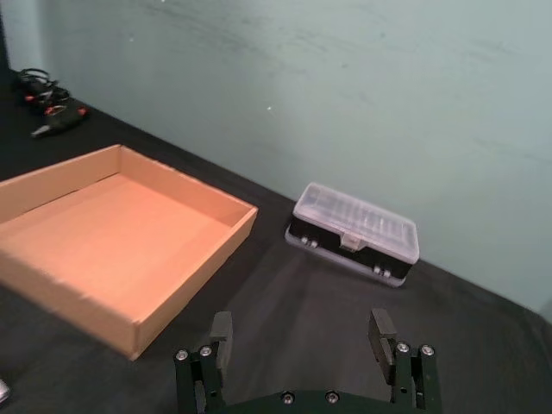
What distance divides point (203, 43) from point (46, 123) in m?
0.42

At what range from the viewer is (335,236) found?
0.40 m

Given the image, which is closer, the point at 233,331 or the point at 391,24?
the point at 233,331

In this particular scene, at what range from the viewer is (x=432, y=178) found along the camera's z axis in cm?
68.9

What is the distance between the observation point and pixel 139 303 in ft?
0.94

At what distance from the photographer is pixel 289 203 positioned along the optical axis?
51.1 centimetres

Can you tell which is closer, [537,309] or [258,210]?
[258,210]

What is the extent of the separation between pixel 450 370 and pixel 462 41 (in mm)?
532

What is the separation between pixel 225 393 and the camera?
247 millimetres

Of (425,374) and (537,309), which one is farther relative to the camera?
(537,309)

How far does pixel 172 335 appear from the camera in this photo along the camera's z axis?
274mm

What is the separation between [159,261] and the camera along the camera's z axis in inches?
13.14

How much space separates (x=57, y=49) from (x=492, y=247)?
1.22m

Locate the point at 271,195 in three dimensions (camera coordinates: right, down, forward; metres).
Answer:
(-0.006, -0.019, 0.518)

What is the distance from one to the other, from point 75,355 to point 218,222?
21.3 cm

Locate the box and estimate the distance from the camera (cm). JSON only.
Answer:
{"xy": [130, 323], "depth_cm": 23.0}

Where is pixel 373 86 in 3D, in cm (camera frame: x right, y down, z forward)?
(19.4, -23.8, 66.4)

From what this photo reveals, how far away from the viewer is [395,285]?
16.17 inches
